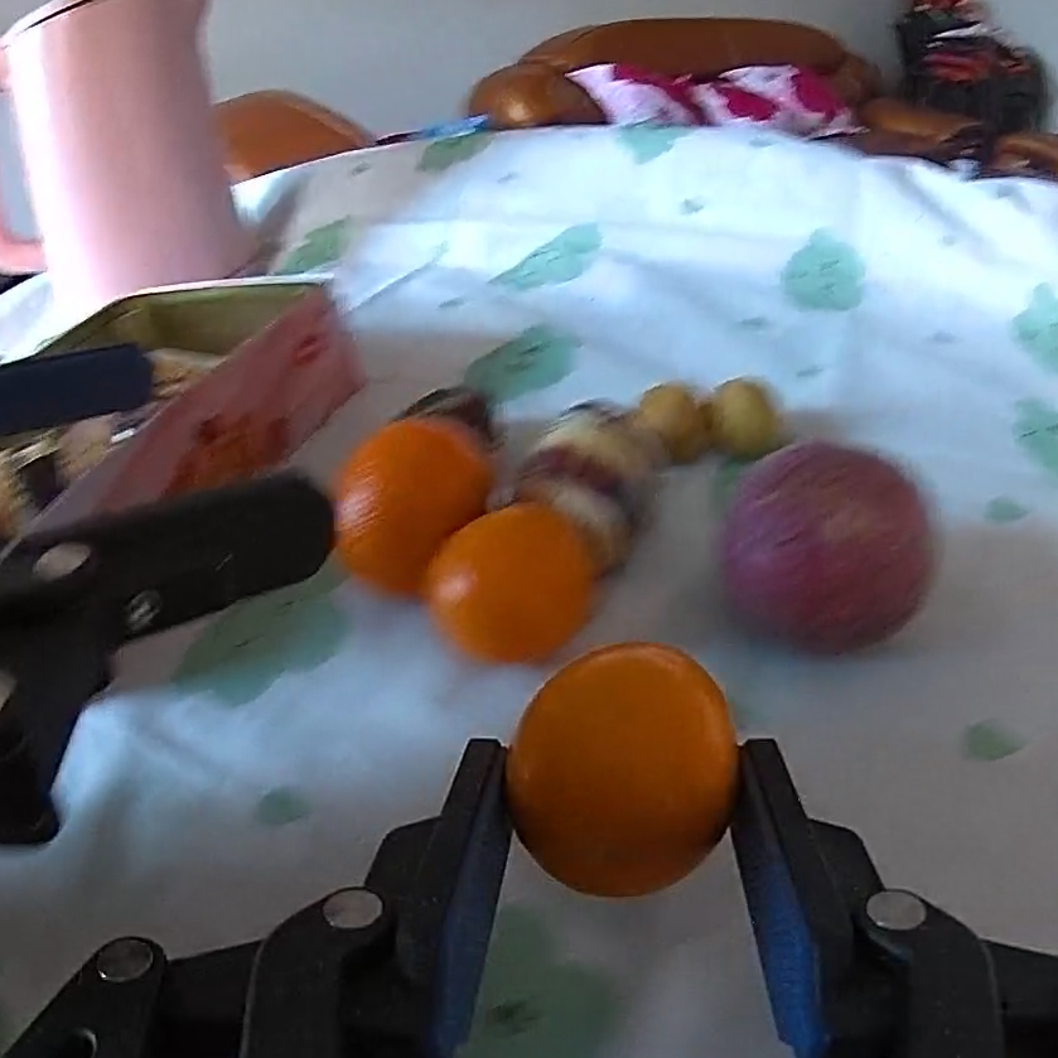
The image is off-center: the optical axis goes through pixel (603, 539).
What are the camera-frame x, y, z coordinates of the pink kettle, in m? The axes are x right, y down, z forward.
-0.288, -0.274, 0.301

